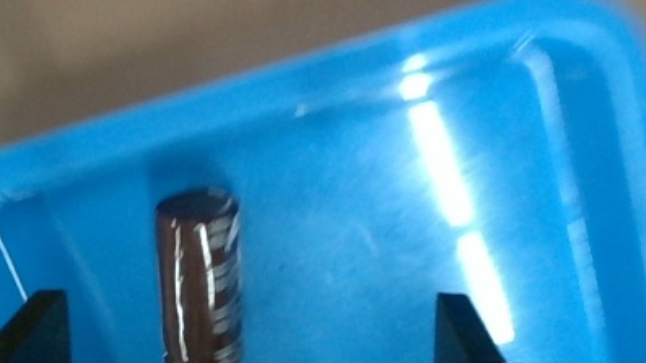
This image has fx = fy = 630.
Along where the gripper points, the separation between its tips and the electrolytic capacitor at [199, 282] is 48 mm.
To center on the electrolytic capacitor at [199, 282], the arm must translate left.
